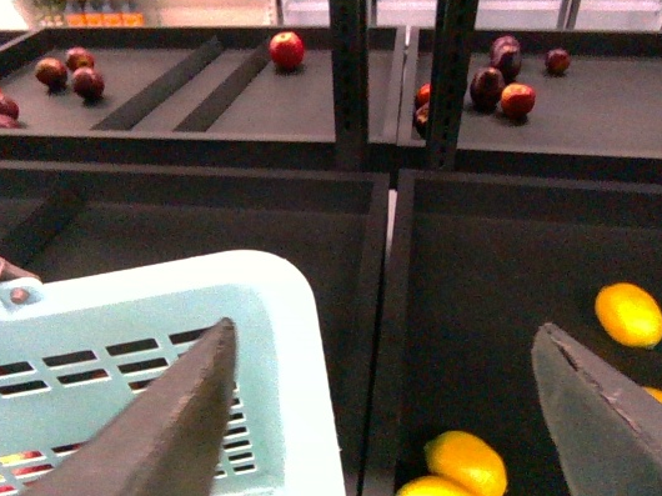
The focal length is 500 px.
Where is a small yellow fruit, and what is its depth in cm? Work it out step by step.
Position in the image: (459, 457)
Edge pixels: (457, 483), (482, 440)
Span in pixels = √((482 − 457)² + (483 − 440)²) = 50 px
Real span ≈ 4.9 cm
Depth = focal length × real span ÷ span in pixels = 500 × 4.9 ÷ 50 = 49.0 cm
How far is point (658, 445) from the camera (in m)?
0.067
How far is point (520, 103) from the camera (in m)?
1.120
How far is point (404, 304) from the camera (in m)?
0.611
